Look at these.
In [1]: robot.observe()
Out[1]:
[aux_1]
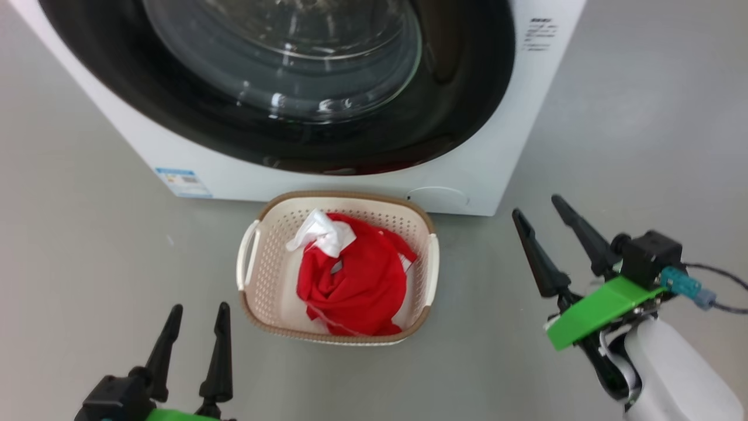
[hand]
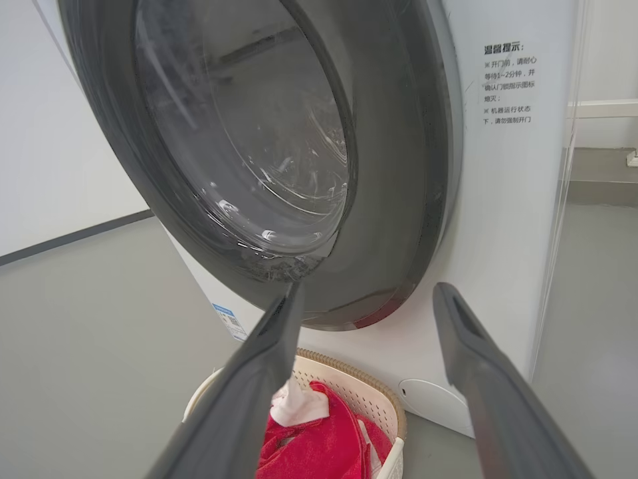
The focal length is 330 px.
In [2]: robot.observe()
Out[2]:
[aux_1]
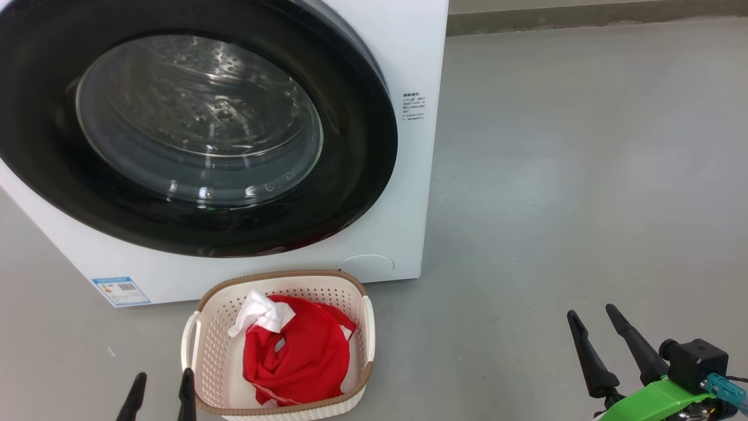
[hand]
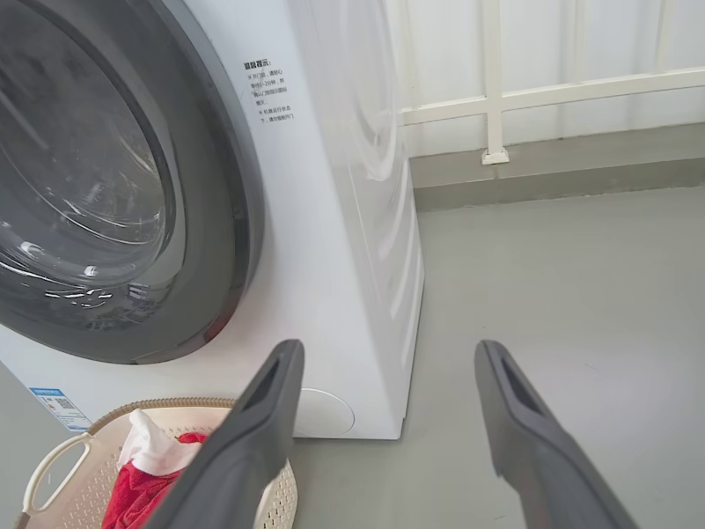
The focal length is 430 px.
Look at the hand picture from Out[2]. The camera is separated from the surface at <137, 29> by 330 millimetres.
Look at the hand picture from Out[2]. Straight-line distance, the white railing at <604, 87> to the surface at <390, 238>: 877 millimetres.
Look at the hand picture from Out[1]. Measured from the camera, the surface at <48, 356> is 945 millimetres away.
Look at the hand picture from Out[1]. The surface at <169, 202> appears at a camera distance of 489 millimetres.
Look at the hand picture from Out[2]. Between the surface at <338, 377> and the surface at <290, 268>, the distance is 160 millimetres.
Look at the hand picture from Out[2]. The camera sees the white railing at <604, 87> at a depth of 1106 millimetres.
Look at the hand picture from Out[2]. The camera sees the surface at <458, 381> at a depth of 671 millimetres.
